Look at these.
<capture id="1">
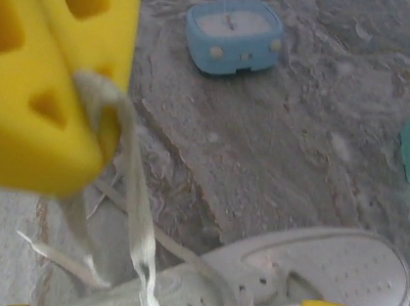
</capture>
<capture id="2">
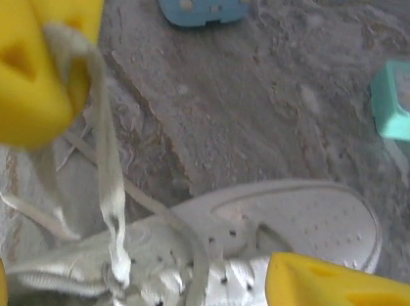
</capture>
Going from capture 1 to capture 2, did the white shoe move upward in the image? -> Yes
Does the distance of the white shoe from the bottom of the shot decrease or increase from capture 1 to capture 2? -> Increase
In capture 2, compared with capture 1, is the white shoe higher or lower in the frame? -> Higher
